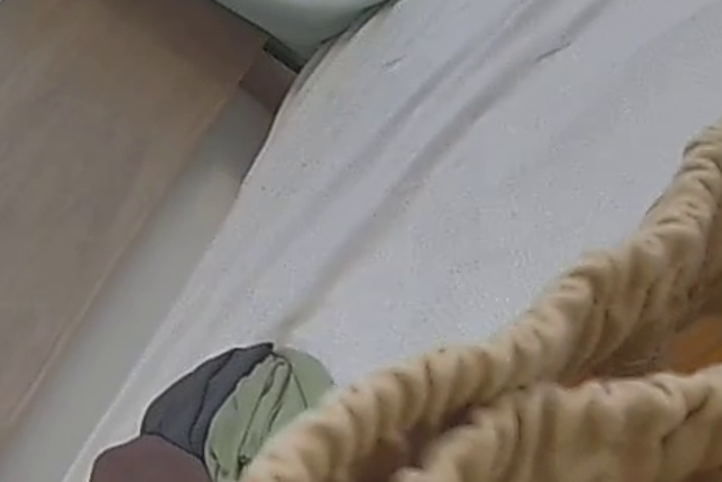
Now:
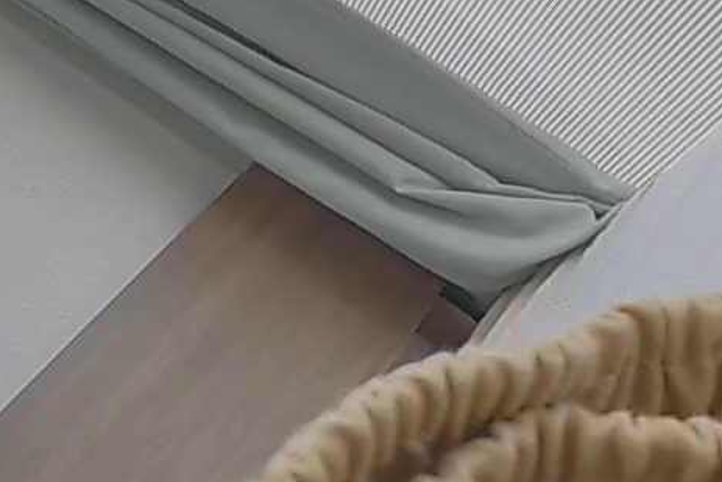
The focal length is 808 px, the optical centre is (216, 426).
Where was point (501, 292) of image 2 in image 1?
[318, 44]
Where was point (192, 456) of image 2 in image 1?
[35, 194]
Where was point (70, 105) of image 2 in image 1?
out of view
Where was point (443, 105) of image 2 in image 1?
out of view
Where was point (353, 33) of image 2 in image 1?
out of view
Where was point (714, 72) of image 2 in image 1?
out of view
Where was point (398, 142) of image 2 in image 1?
out of view
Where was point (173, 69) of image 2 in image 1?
out of view
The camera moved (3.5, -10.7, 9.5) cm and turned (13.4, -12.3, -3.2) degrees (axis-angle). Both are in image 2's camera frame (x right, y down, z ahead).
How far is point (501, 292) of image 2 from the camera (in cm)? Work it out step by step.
Same point in image 1: (318, 44)
Lens distortion: too large to triangulate
Depth by eye ≈ 122.3 cm
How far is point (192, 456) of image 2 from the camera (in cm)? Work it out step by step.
Same point in image 1: (35, 194)
Lens distortion: too large to triangulate
Depth by eye ≈ 109.8 cm
